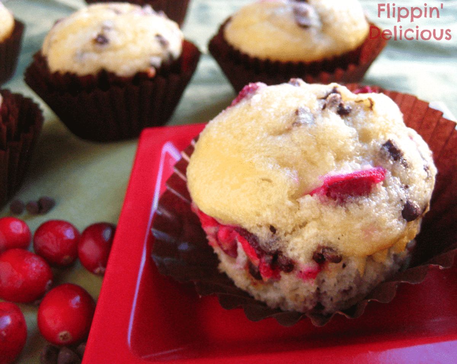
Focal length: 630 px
**Question:** Give me the width of the red cranberry at (x=66, y=315), please.
**Answer:** 0.7in

**Question:** What's the distance from my viewpoint to the red cranberry at (x=66, y=315)?
**Answer:** 6.9in

**Question:** Jaw opening for the muffin at (x=310, y=192)?
**Answer:** 2.5in

**Question:** Which is nearer in depth, the brown paper liner at (x=288, y=70) or the muffin at (x=310, y=192)?
**Answer:** the muffin

